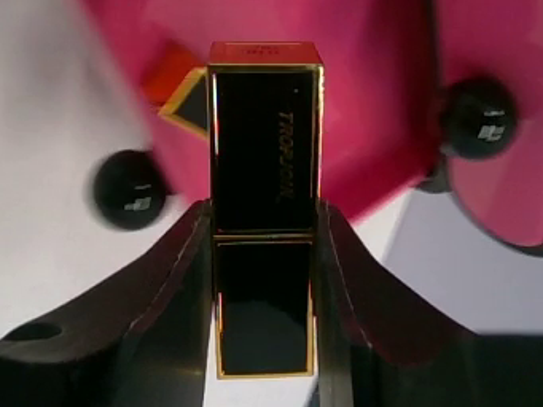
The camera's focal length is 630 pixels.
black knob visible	yes
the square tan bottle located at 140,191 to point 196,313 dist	not in view
